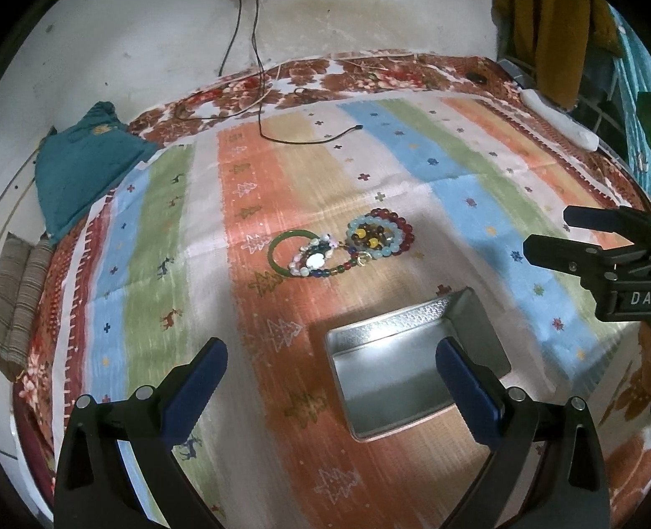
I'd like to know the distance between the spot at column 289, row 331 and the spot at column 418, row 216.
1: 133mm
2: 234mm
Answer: 2
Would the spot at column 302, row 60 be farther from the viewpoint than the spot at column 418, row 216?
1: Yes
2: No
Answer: 1
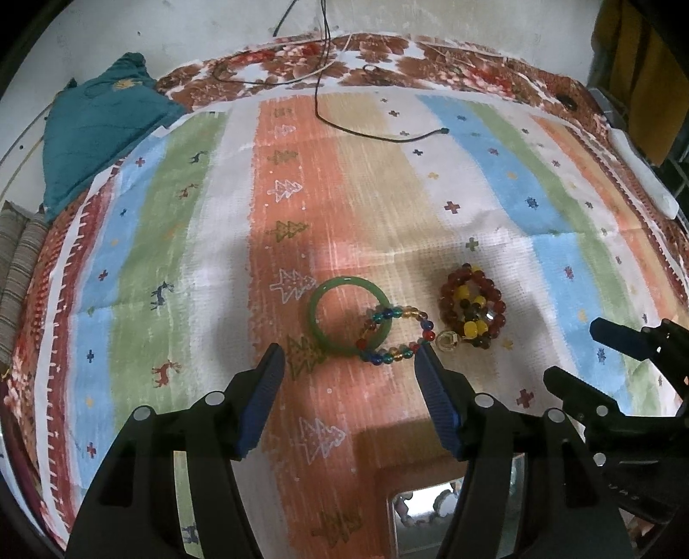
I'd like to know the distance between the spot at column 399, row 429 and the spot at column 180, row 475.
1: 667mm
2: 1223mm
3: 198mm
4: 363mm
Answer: 3
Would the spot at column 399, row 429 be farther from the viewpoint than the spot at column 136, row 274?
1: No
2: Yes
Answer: 1
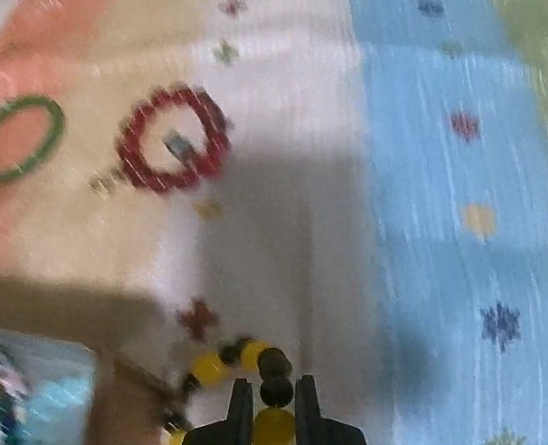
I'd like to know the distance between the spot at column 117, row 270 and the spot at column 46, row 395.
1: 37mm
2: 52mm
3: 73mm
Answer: 3
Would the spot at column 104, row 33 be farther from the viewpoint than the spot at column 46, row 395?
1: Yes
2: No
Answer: 1
